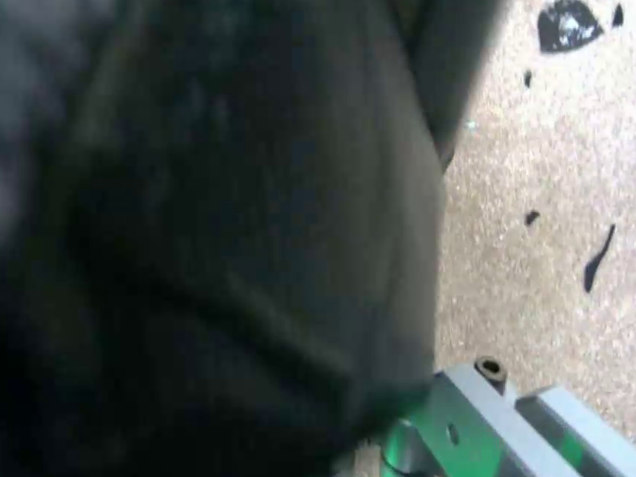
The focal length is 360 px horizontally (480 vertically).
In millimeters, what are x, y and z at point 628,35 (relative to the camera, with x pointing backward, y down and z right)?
(-352, -153, 310)

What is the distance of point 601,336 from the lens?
0.302m

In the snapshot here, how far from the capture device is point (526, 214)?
33.4 centimetres

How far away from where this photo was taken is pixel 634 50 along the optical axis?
34.8 cm

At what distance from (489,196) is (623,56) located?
0.565ft

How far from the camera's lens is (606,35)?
0.356 metres

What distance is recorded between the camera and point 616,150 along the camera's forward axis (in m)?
0.330

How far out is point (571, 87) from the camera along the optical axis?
1.152ft

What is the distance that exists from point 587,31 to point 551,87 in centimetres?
6.2

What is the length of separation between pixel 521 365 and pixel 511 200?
11.6 cm

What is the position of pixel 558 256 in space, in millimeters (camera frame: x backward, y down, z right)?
(-321, 13, 219)

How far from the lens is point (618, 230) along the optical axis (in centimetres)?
31.6

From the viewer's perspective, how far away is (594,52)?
0.355 metres

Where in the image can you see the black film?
[194, 235]
